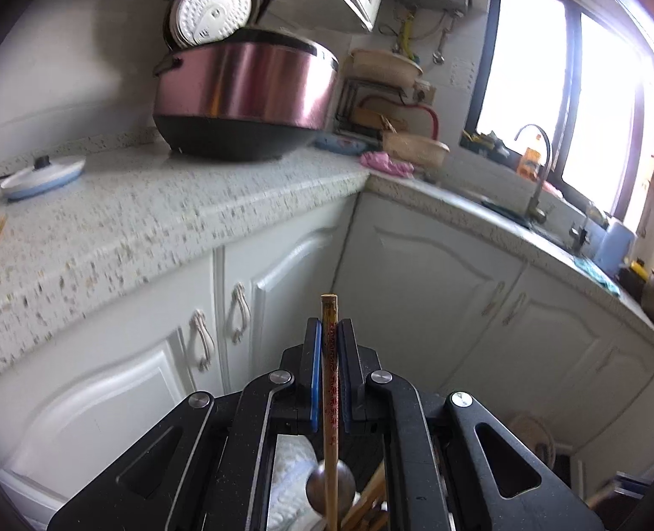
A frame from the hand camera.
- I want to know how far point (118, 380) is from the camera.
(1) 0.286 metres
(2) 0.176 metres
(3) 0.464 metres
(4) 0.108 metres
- (2) 0.176 metres
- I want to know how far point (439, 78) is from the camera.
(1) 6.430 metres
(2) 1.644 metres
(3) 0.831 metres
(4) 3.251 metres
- (3) 0.831 metres
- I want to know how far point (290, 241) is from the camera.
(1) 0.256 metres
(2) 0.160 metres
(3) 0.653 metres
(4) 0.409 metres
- (4) 0.409 metres
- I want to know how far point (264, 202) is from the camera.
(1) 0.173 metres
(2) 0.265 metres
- (2) 0.265 metres
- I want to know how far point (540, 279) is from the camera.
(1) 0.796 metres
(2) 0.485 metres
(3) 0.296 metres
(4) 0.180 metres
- (2) 0.485 metres
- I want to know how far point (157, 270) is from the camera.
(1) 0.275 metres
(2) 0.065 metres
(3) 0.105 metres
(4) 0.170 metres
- (4) 0.170 metres
